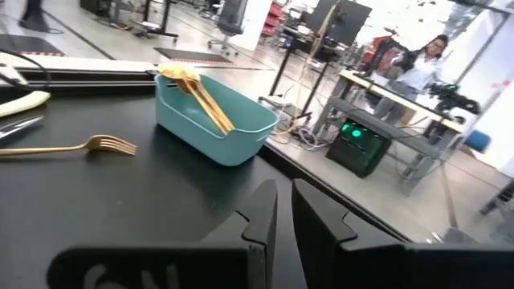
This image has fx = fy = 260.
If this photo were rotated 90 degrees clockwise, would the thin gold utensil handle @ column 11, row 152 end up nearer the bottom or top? top
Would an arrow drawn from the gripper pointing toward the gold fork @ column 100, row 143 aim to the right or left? left
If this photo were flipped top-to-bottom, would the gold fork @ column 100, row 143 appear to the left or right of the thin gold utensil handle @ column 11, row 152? right
